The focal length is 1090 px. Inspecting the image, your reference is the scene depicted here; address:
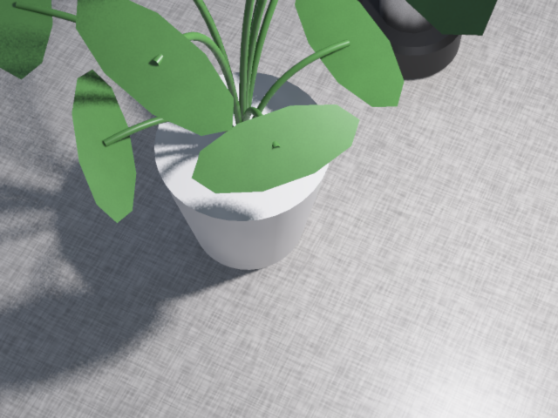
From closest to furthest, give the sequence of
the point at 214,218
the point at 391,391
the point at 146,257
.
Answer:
the point at 214,218
the point at 391,391
the point at 146,257

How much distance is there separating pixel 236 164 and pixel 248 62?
6.1 centimetres

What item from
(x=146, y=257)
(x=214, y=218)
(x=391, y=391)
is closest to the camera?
(x=214, y=218)

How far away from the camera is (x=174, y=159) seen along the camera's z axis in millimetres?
630

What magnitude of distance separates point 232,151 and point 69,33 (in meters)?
0.312

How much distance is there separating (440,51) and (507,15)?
0.274ft

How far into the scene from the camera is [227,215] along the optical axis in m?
0.611

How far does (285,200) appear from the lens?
0.615 m

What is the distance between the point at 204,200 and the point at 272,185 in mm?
93

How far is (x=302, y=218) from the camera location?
65.3 centimetres

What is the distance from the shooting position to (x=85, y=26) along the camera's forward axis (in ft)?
1.554

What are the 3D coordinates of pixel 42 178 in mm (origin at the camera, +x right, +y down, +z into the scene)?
(-160, -20, 734)

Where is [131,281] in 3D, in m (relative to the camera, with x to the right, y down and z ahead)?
(-0.095, 0.047, 0.695)

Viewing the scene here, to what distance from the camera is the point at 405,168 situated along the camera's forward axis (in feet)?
2.409

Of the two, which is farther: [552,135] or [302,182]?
[552,135]

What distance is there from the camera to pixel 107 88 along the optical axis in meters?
0.570

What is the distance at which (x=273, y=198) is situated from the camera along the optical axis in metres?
0.616

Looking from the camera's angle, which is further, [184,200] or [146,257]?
[146,257]

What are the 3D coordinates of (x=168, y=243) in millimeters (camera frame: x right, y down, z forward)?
(-72, 22, 708)

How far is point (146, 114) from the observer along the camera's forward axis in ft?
2.489

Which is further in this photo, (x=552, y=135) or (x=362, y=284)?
(x=552, y=135)

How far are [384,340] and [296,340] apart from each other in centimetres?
5.4

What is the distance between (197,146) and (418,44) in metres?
0.194
